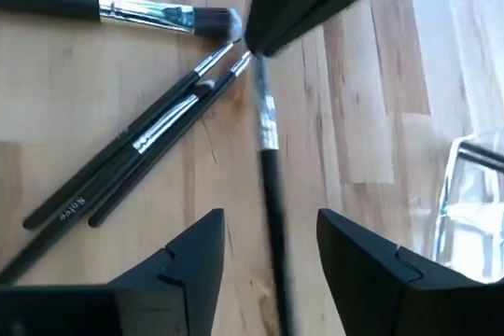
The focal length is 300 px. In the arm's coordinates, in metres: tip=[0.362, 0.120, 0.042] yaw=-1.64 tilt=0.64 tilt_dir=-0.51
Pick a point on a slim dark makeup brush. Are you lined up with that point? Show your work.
Slim dark makeup brush: pixel (72, 186)
Going straight down, the gripper lands at: (237, 224)
Error right in the image ≈ -0.077 m
Error up in the image ≈ 0.015 m
Image right, in the arm's axes = (cos(yaw), sin(yaw)) = (cos(-1.64), sin(-1.64)) = (-0.069, -0.998)
Image up, in the arm's axes = (-sin(yaw), cos(yaw)) = (0.998, -0.069)
Move = error right × image right + error up × image up = -0.077 × (-0.069, -0.998) + 0.015 × (0.998, -0.069) = (0.020, 0.076) m
Target = tip + move = (0.362, 0.120) + (0.020, 0.076) = (0.382, 0.196) m
Length of the move = √(0.020² + 0.076²) = 0.079 m
Lined up (within 0.02 m)? 0.079 ≥ 0.02, so no
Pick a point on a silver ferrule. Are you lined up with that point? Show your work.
Silver ferrule: pixel (170, 17)
Going straight down, the gripper lands at: (237, 224)
Error right in the image ≈ -0.040 m
Error up in the image ≈ 0.104 m
Image right, in the arm's axes = (cos(yaw), sin(yaw)) = (cos(-1.64), sin(-1.64)) = (-0.069, -0.998)
Image up, in the arm's axes = (-sin(yaw), cos(yaw)) = (0.998, -0.069)
Move = error right × image right + error up × image up = -0.040 × (-0.069, -0.998) + 0.104 × (0.998, -0.069) = (0.107, 0.033) m
Target = tip + move = (0.362, 0.120) + (0.107, 0.033) = (0.469, 0.153) m
Length of the move = √(0.107² + 0.033²) = 0.112 m
Lined up (within 0.02 m)? 0.112 ≥ 0.02, so no
